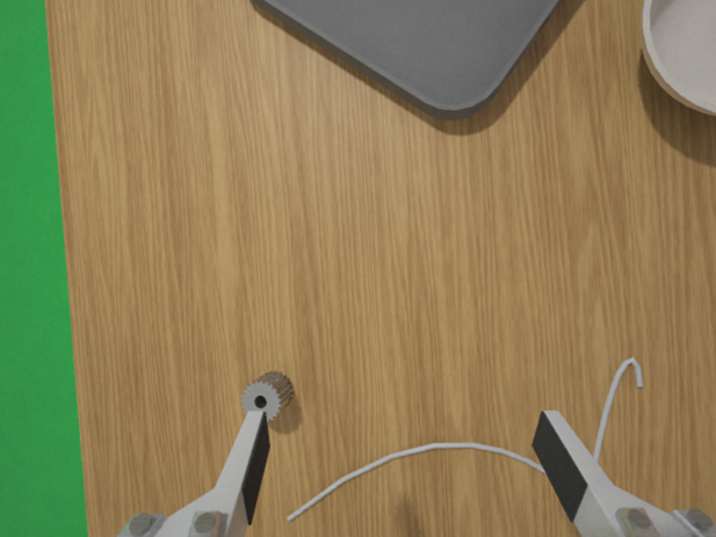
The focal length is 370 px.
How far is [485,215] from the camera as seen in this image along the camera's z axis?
0.226 m

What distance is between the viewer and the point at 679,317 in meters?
0.206

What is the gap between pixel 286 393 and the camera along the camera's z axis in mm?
239

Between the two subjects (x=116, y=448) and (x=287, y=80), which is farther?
(x=116, y=448)

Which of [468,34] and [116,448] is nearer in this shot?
[468,34]

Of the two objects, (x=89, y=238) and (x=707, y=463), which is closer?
(x=707, y=463)

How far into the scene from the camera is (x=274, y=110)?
25.1cm

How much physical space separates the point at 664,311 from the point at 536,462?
11.4cm

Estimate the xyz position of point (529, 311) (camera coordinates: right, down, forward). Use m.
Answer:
(0.102, 0.026, 0.222)

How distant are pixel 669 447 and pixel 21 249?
1.679 metres

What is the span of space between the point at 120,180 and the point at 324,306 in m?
0.178

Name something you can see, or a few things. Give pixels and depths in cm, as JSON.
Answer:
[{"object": "gear", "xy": [272, 390], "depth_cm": 23.0}]

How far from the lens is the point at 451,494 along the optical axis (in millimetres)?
232

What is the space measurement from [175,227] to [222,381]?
0.371ft

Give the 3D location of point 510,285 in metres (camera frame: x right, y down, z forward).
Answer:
(0.091, 0.011, 0.224)

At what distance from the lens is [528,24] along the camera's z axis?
217 millimetres

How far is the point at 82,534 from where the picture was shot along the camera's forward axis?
122.8 cm

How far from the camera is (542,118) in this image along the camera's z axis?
0.219 meters
